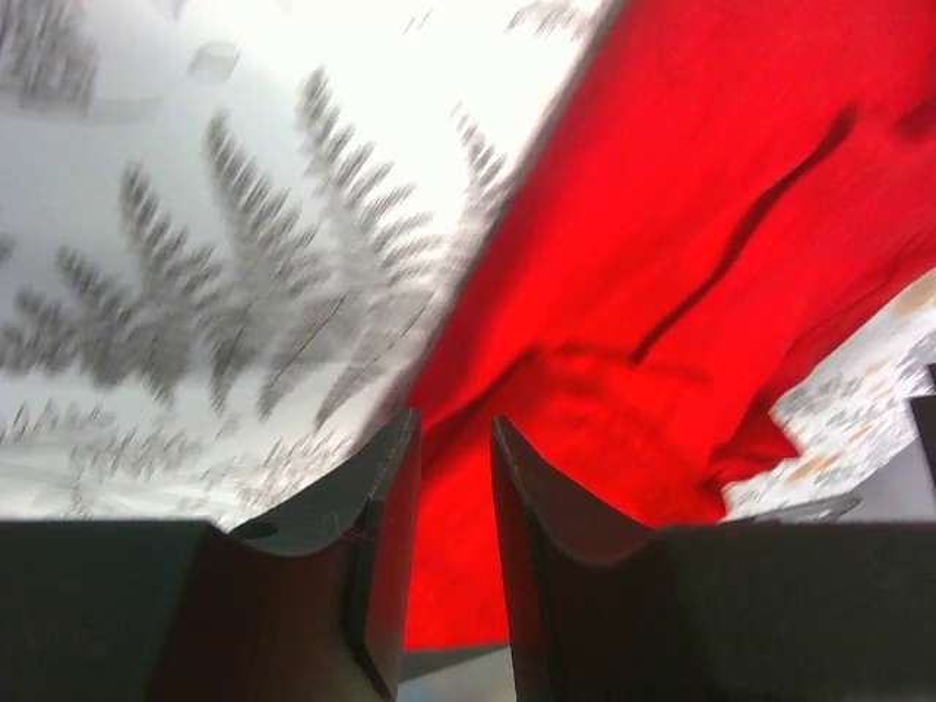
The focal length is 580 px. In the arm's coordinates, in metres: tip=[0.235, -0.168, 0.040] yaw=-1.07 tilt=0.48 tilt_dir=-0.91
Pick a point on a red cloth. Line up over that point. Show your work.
Red cloth: pixel (726, 204)
Where the gripper would land: (408, 356)
Offset right in the picture ≈ 0.099 m
Offset up in the picture ≈ 0.029 m
Picture right, in the arm's axes = (cos(yaw), sin(yaw)) = (cos(-1.07), sin(-1.07)) = (0.480, -0.877)
Picture up, in the arm's axes = (-sin(yaw), cos(yaw)) = (0.877, 0.480)
Move = offset right * picture right + offset up * picture up = 0.099 * (0.480, -0.877) + 0.029 * (0.877, 0.480) = (0.073, -0.073) m
New position = tip + move = (0.235, -0.168) + (0.073, -0.073) = (0.308, -0.241) m
Distance to move = sqrt(0.073^2 + (-0.073)^2) = 0.103 m
Already lined up (within 0.02 m)? 0.103 >= 0.02, so no
